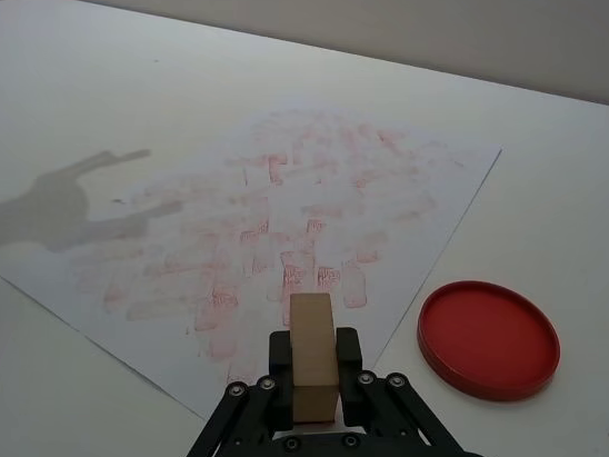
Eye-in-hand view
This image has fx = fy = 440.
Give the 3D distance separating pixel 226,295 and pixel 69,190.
0.160 m or so.

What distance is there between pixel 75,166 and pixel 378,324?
Approximately 0.261 m.

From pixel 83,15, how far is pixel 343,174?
It comes to 0.583 m.

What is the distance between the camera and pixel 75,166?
Approximately 0.334 m.

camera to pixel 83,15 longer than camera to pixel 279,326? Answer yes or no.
yes

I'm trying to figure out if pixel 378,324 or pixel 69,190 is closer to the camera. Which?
That would be pixel 378,324.

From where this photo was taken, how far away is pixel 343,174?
About 0.325 m from the camera.

